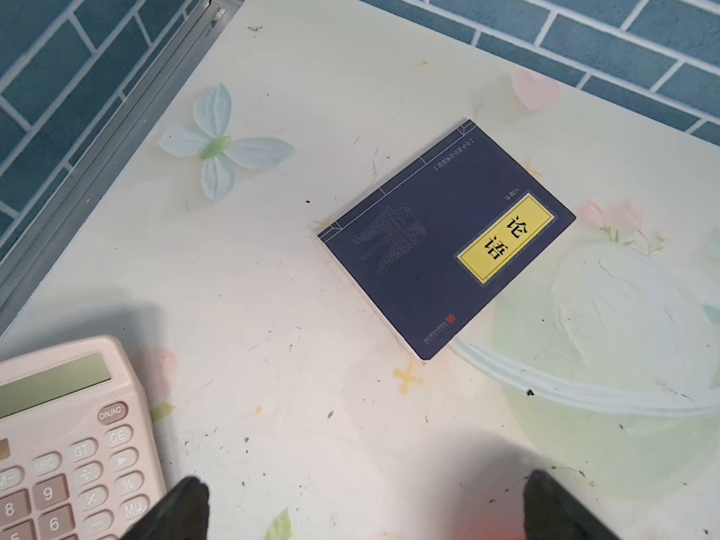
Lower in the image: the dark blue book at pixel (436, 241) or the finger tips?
The finger tips are lower in the image.
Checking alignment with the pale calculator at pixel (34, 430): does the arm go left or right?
Left, as far as I can tell.
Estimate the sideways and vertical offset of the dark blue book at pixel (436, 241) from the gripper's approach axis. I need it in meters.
You'd move 0.059 meters right and 0.034 meters down.
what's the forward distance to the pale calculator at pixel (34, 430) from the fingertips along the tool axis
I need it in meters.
The pale calculator at pixel (34, 430): 0.095 meters.
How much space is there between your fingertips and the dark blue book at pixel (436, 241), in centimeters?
22.9 centimeters away.
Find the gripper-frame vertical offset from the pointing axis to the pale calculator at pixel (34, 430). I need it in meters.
The gripper should go 0.096 meters down.
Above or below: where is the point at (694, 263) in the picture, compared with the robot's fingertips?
The point at (694, 263) appears above the robot's fingertips in the picture.
